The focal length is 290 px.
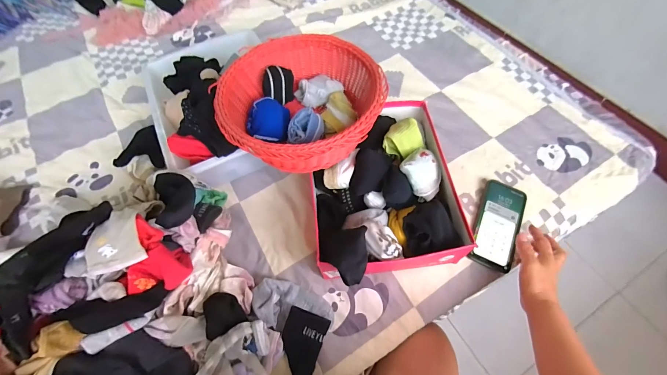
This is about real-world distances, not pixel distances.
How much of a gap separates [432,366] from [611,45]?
1304 millimetres

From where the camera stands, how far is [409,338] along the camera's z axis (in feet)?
1.631

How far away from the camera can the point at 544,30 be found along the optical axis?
1.179 metres

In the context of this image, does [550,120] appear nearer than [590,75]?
Yes

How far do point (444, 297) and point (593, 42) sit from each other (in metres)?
1.212

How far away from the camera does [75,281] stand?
1.508 ft

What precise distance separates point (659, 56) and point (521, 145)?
80.4 cm

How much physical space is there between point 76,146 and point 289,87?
56.4cm

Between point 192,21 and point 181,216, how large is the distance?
29.07 inches

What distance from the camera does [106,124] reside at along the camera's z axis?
28.61 inches

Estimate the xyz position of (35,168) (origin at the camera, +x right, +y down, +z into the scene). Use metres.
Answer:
(-0.688, -0.044, 0.679)

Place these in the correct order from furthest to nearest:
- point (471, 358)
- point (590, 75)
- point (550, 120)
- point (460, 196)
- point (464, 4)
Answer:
point (464, 4) → point (590, 75) → point (471, 358) → point (550, 120) → point (460, 196)

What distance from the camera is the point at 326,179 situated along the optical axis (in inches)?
20.82

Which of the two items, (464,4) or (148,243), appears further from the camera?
(464,4)

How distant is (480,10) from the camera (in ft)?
4.537

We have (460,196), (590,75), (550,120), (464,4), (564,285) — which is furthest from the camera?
(464,4)

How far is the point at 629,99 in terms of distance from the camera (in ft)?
3.569

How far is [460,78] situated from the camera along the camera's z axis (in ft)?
2.457

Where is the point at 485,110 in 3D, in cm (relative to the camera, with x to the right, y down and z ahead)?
(36.0, -18.1, 69.8)

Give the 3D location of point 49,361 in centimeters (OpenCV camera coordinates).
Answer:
(-40.3, 24.8, 41.7)

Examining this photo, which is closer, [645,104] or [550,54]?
[645,104]

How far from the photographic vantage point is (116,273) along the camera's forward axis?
1.644ft

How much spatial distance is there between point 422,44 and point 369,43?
149 mm
